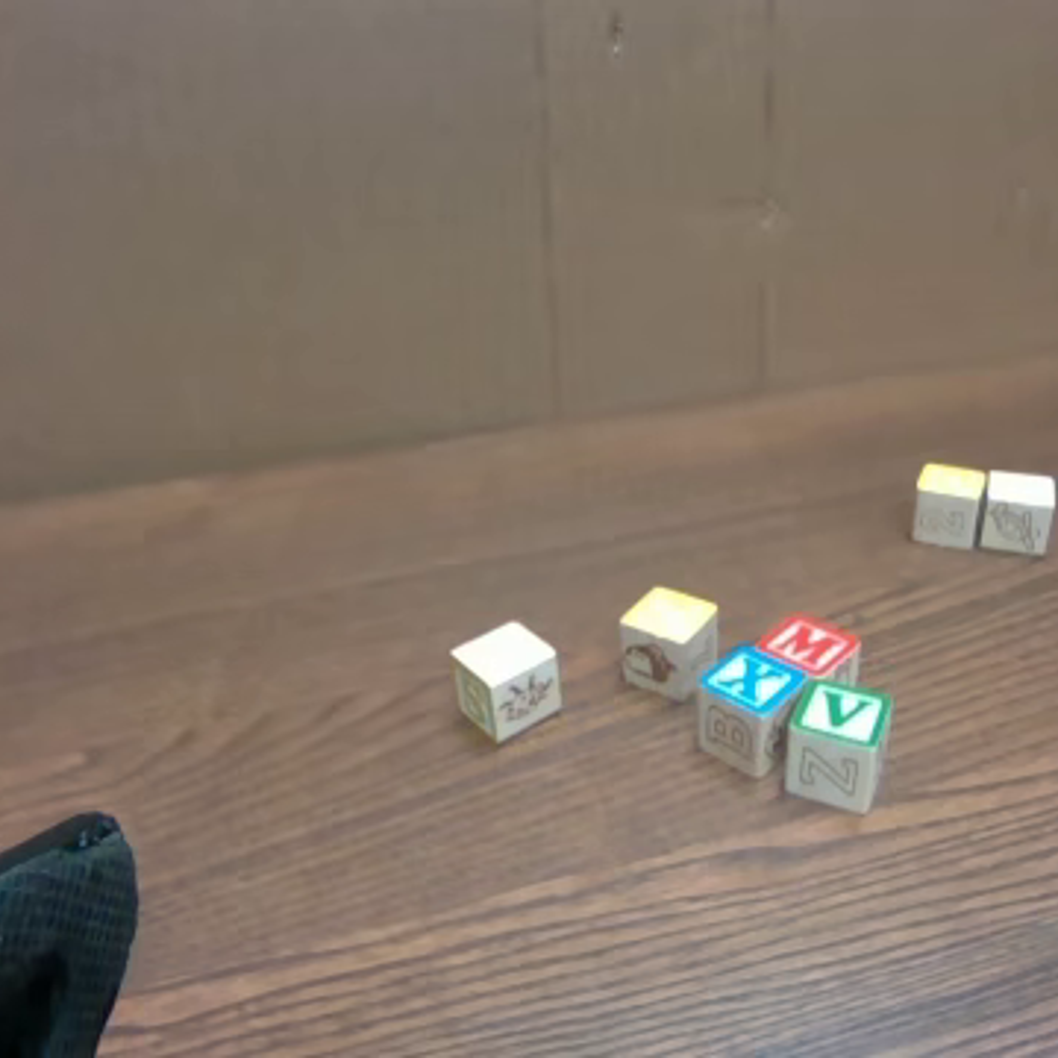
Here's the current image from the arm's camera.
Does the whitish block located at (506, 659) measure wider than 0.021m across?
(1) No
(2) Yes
(2) Yes
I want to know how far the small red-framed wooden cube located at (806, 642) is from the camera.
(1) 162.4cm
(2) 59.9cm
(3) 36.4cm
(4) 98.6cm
(3) 36.4cm
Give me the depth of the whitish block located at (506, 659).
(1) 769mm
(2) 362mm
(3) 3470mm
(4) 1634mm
(2) 362mm
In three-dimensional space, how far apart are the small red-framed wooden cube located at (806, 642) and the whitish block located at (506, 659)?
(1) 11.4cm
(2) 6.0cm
(1) 11.4cm
